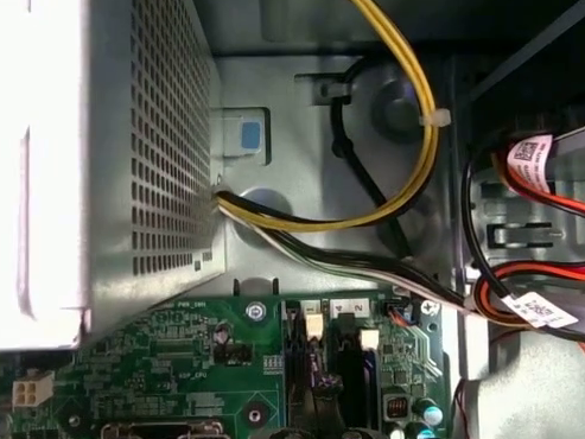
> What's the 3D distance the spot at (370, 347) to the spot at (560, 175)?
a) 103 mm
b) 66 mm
a
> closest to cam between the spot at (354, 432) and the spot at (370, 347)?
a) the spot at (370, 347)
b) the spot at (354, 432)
b
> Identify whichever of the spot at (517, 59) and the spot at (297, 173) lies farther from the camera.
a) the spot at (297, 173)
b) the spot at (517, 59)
a
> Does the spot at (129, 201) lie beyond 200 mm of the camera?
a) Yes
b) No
b
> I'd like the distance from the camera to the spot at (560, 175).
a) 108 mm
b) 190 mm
b
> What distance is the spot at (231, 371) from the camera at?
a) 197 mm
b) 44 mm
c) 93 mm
a
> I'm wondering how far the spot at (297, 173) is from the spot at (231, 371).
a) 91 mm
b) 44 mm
a
